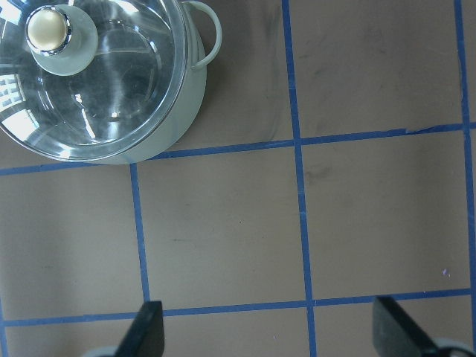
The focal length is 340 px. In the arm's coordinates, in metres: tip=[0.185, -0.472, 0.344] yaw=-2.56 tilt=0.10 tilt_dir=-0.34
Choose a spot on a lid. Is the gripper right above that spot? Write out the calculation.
Lid: pixel (86, 96)
Spot straight below the gripper: (263, 215)
Error right in the picture: about -0.228 m
Error up in the picture: about 0.165 m
Picture right, in the arm's axes = (cos(yaw), sin(yaw)) = (cos(-2.56), sin(-2.56)) = (-0.836, -0.549)
Picture up, in the arm's axes = (-sin(yaw), cos(yaw)) = (0.549, -0.836)
Move = error right * picture right + error up * picture up = -0.228 * (-0.836, -0.549) + 0.165 * (0.549, -0.836) = (0.281, -0.013) m
Target = tip + move = (0.185, -0.472) + (0.281, -0.013) = (0.466, -0.485) m
Distance to move = sqrt(0.281^2 + (-0.013)^2) = 0.281 m
Lined up (within 0.02 m)? 0.281 >= 0.02, so no
